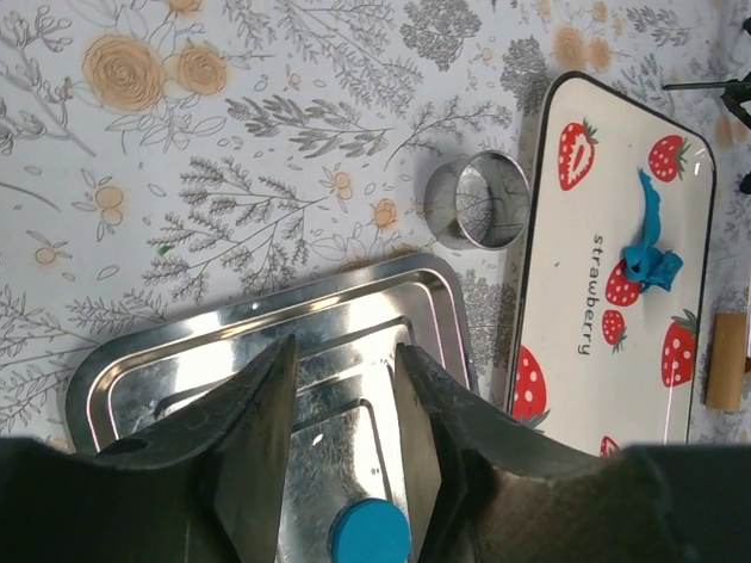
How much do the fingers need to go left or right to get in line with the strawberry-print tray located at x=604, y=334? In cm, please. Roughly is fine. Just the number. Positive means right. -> +23
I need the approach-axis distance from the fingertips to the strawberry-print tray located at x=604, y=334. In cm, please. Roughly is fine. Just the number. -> 19
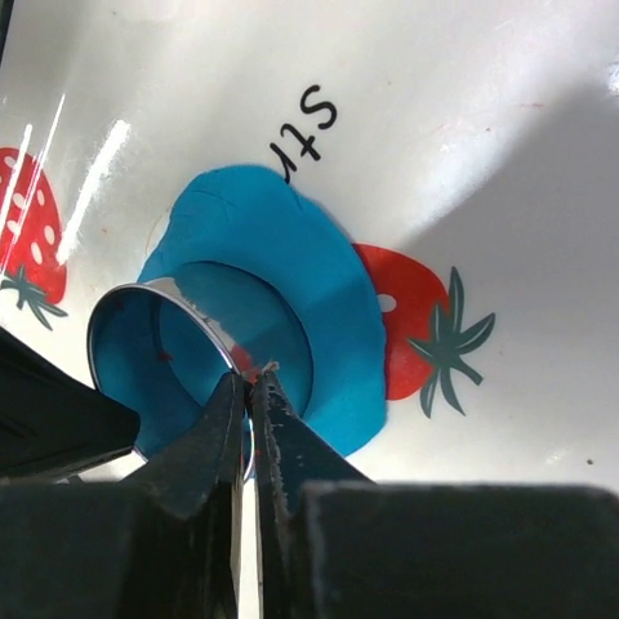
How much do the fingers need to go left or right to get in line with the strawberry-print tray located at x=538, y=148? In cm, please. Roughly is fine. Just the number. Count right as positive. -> +6
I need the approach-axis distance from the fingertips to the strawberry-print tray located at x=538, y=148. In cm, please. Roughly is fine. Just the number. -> 2
